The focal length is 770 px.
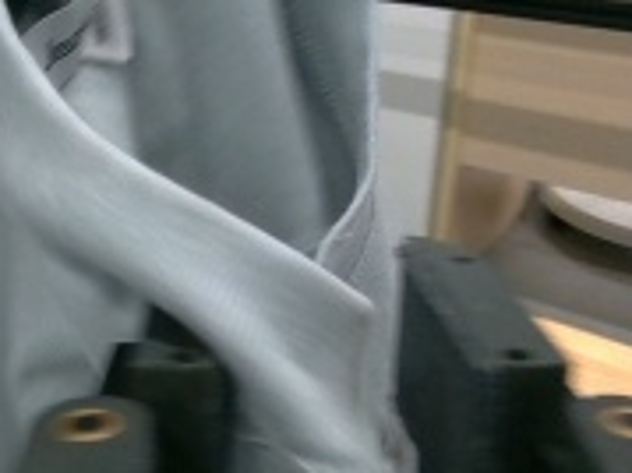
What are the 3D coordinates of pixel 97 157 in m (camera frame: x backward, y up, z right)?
(-0.093, 0.010, -0.027)

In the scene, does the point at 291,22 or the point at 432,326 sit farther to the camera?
the point at 291,22

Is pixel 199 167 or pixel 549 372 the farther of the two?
pixel 199 167

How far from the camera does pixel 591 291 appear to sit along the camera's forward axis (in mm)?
1715

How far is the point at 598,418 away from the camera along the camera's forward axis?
7.3 centimetres

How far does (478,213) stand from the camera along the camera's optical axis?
1767 mm

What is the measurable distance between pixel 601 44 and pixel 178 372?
4.513 feet

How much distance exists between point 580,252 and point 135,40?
1.87 m

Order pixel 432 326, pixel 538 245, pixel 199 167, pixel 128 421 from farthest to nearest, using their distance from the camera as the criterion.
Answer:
pixel 538 245, pixel 199 167, pixel 432 326, pixel 128 421

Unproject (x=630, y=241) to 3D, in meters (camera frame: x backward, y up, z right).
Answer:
(-1.821, -0.013, 0.716)

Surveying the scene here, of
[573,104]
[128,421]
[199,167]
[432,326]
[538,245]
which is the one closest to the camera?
[128,421]

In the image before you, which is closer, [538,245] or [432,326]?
[432,326]

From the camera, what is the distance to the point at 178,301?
3.53 inches

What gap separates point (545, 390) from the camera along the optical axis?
78 mm

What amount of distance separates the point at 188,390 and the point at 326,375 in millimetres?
20

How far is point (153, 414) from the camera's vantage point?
7.8 centimetres

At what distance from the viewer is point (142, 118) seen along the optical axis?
142 millimetres

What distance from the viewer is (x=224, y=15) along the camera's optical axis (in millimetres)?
140

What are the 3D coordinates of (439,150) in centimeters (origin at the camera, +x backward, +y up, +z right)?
(-151.9, 16.7, 23.6)

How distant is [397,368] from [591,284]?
1749mm

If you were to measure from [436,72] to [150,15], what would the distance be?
4.500ft

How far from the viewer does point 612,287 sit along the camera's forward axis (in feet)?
5.71

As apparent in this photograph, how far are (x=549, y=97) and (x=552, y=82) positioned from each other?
1.01 inches
